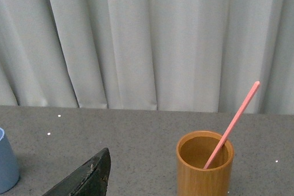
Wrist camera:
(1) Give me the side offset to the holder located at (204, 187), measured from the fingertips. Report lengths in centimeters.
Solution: 2.3 to the right
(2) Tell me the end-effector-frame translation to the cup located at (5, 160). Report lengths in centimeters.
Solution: 31.4 to the left, 21.7 down and 21.6 forward
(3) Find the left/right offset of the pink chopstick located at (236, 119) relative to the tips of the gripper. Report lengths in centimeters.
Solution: 6.9 to the right
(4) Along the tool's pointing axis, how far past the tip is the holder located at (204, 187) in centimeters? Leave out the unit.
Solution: 13.3
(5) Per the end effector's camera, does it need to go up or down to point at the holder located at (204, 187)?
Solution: down
